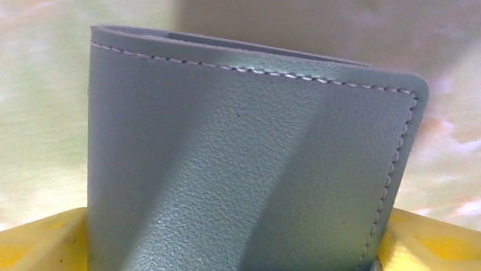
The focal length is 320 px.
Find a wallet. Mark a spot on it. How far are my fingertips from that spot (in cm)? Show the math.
Where the fingertips would meet: at (223, 220), depth ≈ 9.3 cm
Wallet: at (247, 161), depth ≈ 6.0 cm
Ahead = object depth - fingertip depth = 6.0 - 9.3 = -3.3 cm
Right of the fingertips ≈ 0.4 cm
Down from the fingertips ≈ -2.4 cm
Distance = √(ahead² + right² + down²) = √((-3.3)² + 0.4² + (-2.4)²) = 4.1 cm
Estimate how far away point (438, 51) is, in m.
0.094
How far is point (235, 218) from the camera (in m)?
0.062
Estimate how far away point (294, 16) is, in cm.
9.3
